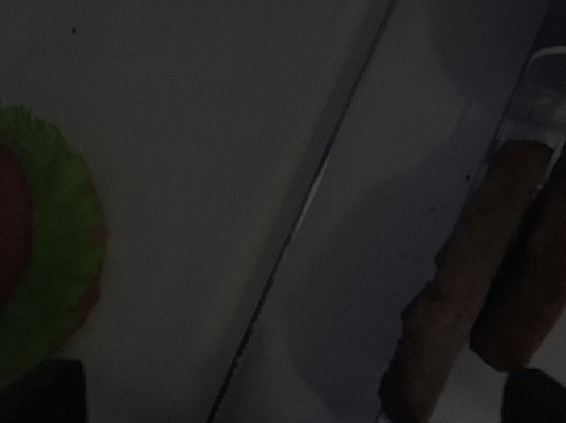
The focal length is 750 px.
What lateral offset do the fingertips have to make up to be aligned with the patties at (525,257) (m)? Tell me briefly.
Just about 0.053 meters right.
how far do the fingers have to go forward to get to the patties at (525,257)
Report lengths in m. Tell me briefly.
0.059 meters forward.
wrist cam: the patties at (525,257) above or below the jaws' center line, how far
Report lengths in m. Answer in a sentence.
Offset is 0.001 meters up.
